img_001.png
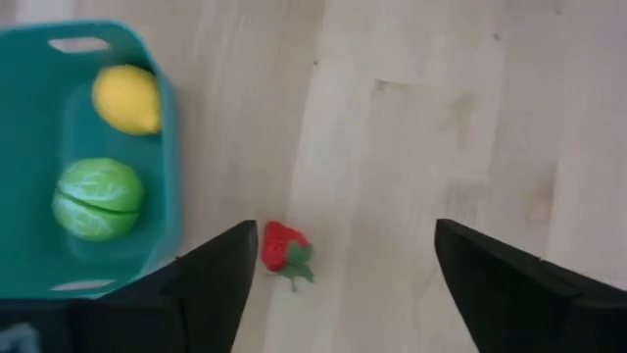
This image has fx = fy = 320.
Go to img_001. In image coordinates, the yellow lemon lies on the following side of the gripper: left.
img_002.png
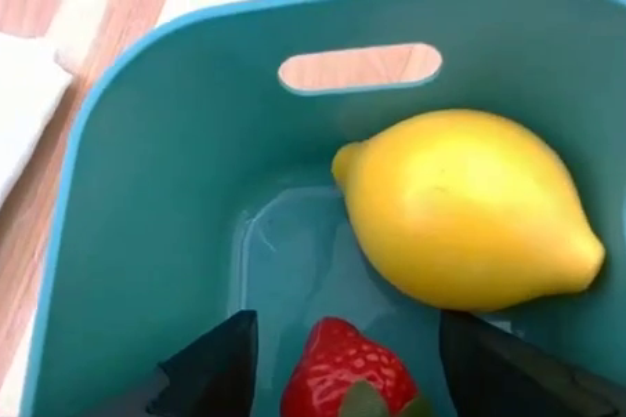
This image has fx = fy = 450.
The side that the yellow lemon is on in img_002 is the right.
